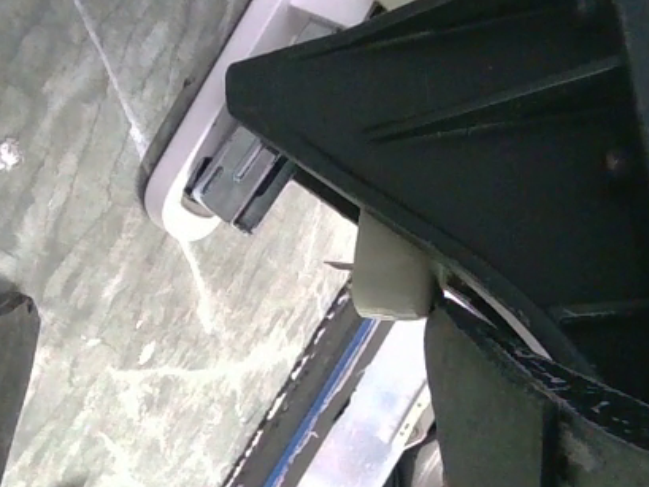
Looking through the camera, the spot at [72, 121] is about 133 millimetres away.
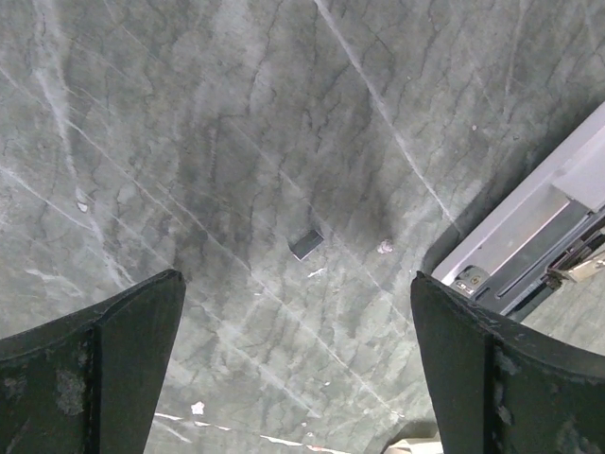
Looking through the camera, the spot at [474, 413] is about 89 millimetres away.
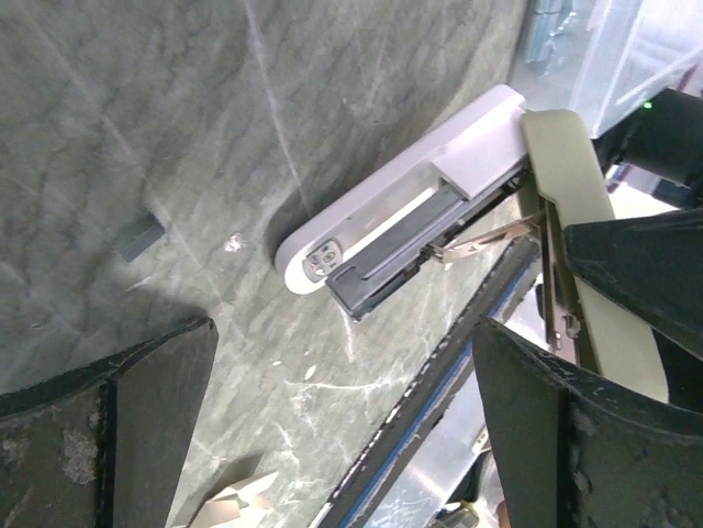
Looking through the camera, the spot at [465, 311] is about 342 millimetres away.
